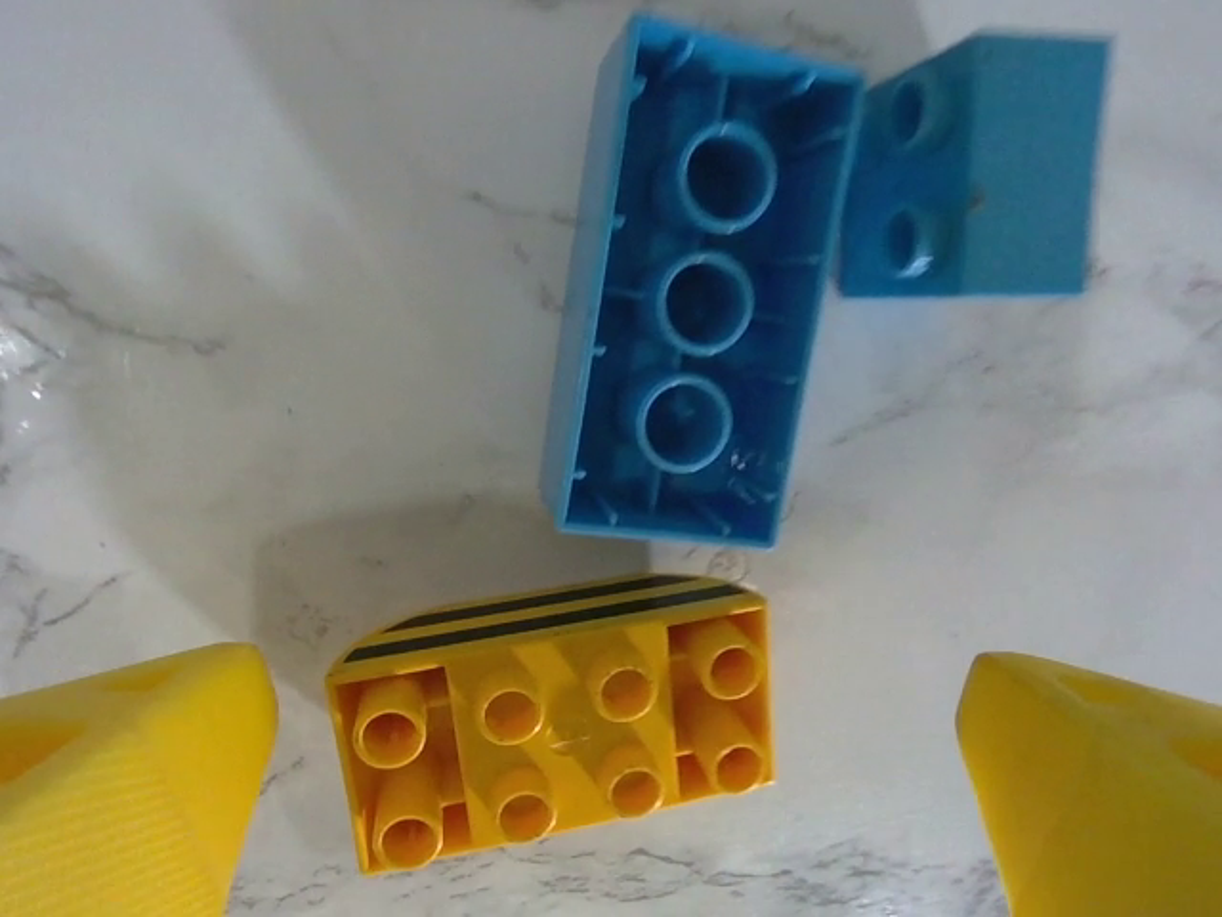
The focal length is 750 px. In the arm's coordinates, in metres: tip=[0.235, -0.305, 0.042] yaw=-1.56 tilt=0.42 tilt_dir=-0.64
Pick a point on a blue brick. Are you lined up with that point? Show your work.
Blue brick: pixel (718, 151)
Going straight down, the gripper lands at: (594, 647)
Error right in the picture: about 0.016 m
Error up in the picture: about 0.068 m
Picture right, in the arm's axes = (cos(yaw), sin(yaw)) = (cos(-1.56), sin(-1.56)) = (0.011, -1.000)
Picture up, in the arm's axes = (-sin(yaw), cos(yaw)) = (1.000, 0.011)
Move = error right * picture right + error up * picture up = 0.016 * (0.011, -1.000) + 0.068 * (1.000, 0.011) = (0.068, -0.015) m
Target = tip + move = (0.235, -0.305) + (0.068, -0.015) = (0.303, -0.320) m
Distance to move = sqrt(0.068^2 + (-0.015)^2) = 0.070 m
Lined up (within 0.02 m)? 0.070 >= 0.02, so no
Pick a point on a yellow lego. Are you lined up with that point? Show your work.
Yellow lego: pixel (520, 717)
Going straight down, the gripper lands at: (594, 647)
Error right in the picture: about -0.011 m
Error up in the picture: about -0.007 m
Picture right, in the arm's axes = (cos(yaw), sin(yaw)) = (cos(-1.56), sin(-1.56)) = (0.011, -1.000)
Picture up, in the arm's axes = (-sin(yaw), cos(yaw)) = (1.000, 0.011)
Move = error right * picture right + error up * picture up = -0.011 * (0.011, -1.000) + (-0.007) * (1.000, 0.011) = (-0.007, 0.011) m
Target = tip + move = (0.235, -0.305) + (-0.007, 0.011) = (0.228, -0.294) m
Distance to move = sqrt((-0.007)^2 + 0.011^2) = 0.013 m
Lined up (within 0.02 m)? 0.013 < 0.02, so yes
